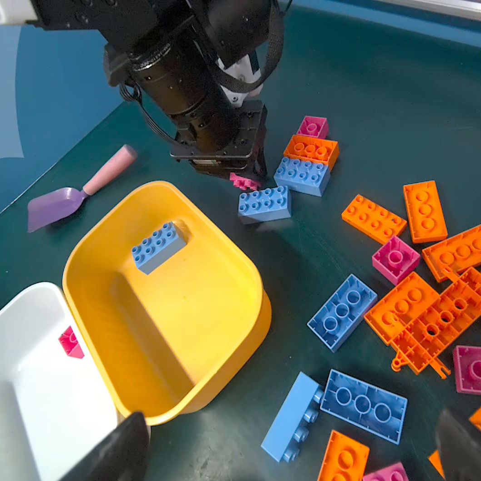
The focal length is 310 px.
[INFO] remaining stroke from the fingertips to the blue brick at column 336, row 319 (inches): 6.8
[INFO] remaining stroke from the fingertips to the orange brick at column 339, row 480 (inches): 3.1
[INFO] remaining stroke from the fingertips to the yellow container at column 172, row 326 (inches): 8.6
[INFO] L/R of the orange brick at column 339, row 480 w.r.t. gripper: right
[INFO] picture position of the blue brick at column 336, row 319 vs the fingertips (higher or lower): higher
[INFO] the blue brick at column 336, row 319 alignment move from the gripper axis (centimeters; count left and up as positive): (-5.2, -9.8)
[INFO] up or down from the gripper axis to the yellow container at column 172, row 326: down
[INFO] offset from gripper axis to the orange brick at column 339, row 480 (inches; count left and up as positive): (-1.8, -6.8)
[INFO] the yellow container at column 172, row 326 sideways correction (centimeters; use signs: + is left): +12.7
